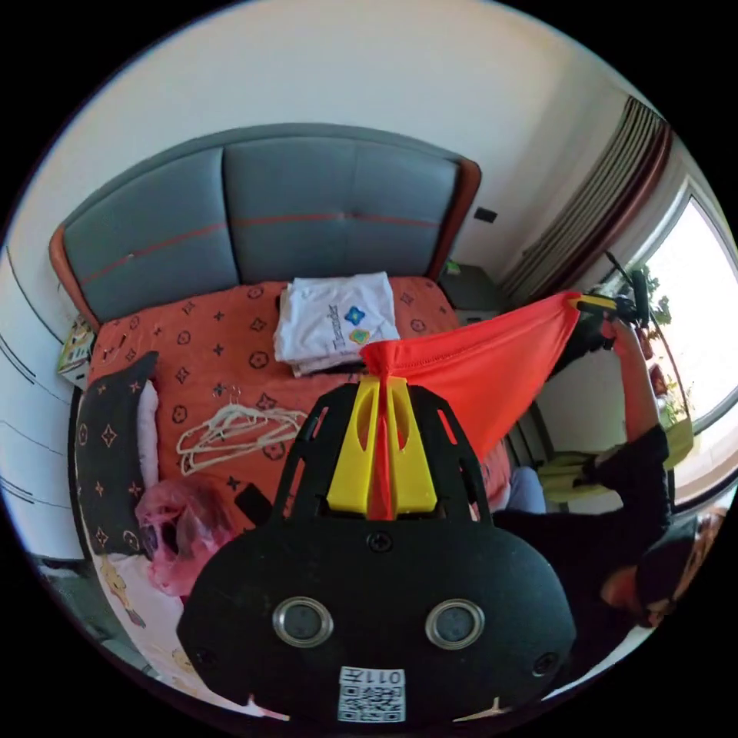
In this photo, of the point at [415, 407] and the point at [269, 300], the more distant one is the point at [269, 300].
Along the camera's viewing axis, the point at [282, 251] is 26.3 inches out.
The estimated depth of the point at [284, 357] from the camera is 20.8 inches.
Of the point at [376, 191] and the point at [402, 252], the camera is closer to the point at [376, 191].
Relative to the camera, the point at [424, 286] sits at a depth of 36.7 inches.
A string stretched from the point at [424, 286] to the point at [402, 252] would measure 7.5 inches.
